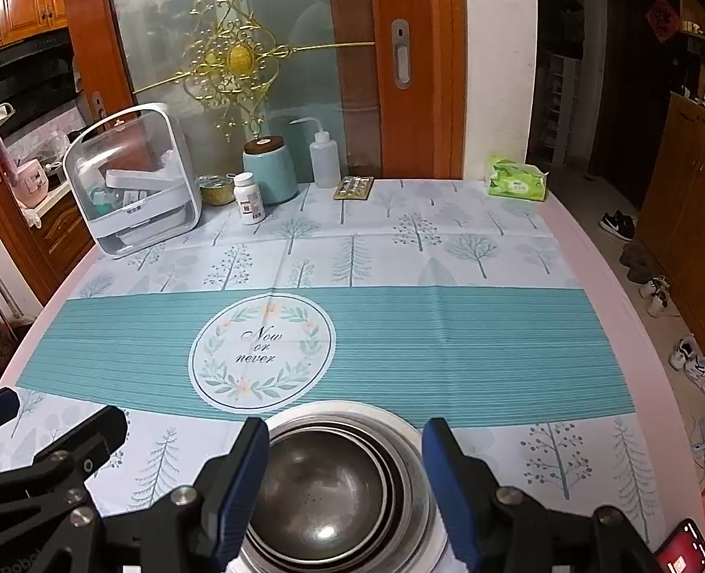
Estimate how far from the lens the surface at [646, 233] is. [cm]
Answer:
162.2
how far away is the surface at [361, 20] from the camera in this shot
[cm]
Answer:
61.4
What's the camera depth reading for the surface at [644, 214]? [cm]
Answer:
162.5
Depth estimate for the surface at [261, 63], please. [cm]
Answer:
67.9
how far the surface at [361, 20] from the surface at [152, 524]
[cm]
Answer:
83.5
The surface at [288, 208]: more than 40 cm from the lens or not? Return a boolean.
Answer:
true
